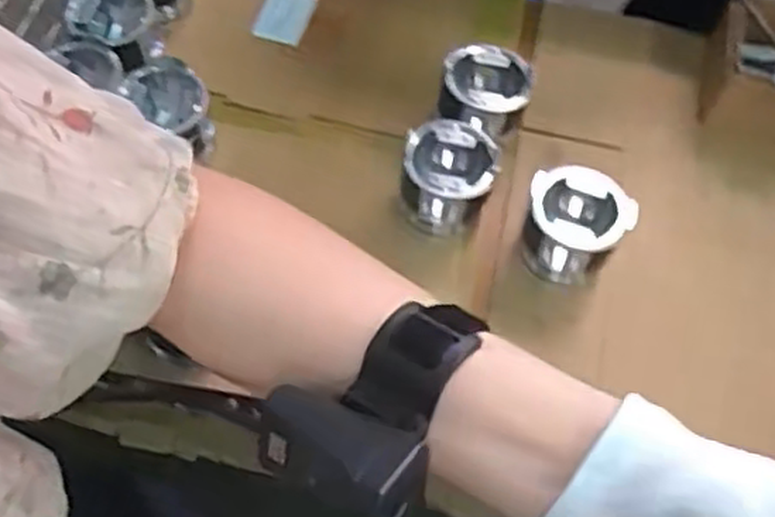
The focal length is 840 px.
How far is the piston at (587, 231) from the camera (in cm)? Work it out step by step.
Endpoints: (575, 164), (575, 283)
Real size ≈ 12.5 cm
Size in the image = 283 - 164 = 119 px
Distance from the camera = focal length × real size / size in the image = 840 × 12.5 / 119 = 88.2 cm
